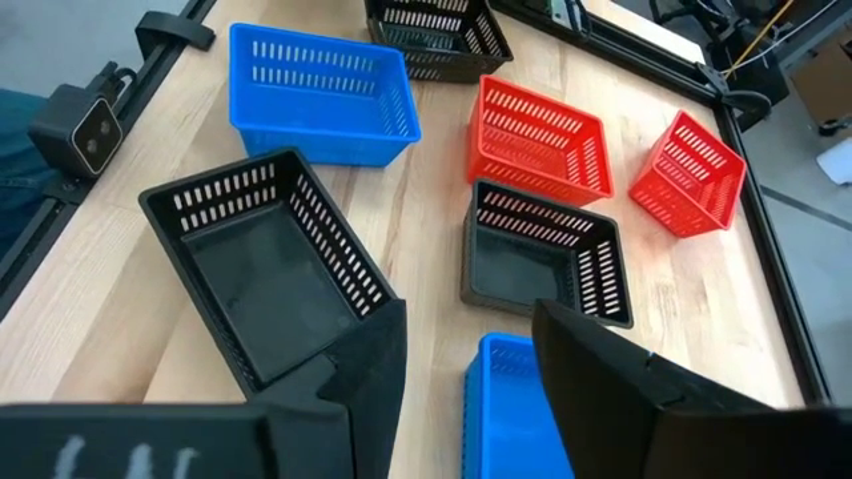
Input: How close are the fingertips to the blue basket near (321, 88), distance-wise?
Output: 38 centimetres
Input: Does the red basket near (537, 140) appear on the right-hand side relative to the gripper?
Output: yes
Input: Tell me the along-axis distance from the gripper's tips to the black basket near (542, 246).
Output: 32 centimetres
Input: Relative to where the hand is now, is the black basket near (542, 246) left or right?
Output: right
Input: fingertips to the red basket near (537, 140), forward component along the gripper's pointing direction only?
Output: 42 centimetres
